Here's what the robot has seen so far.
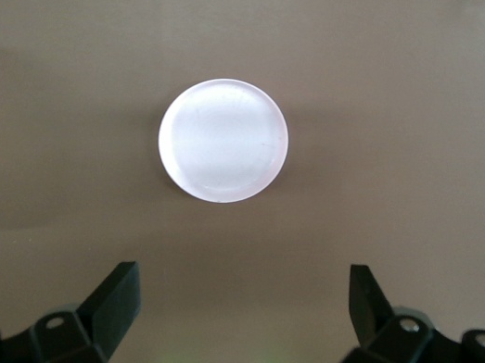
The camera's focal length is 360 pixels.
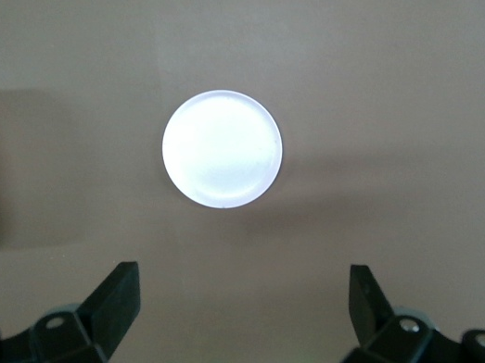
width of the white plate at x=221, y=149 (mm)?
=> 186
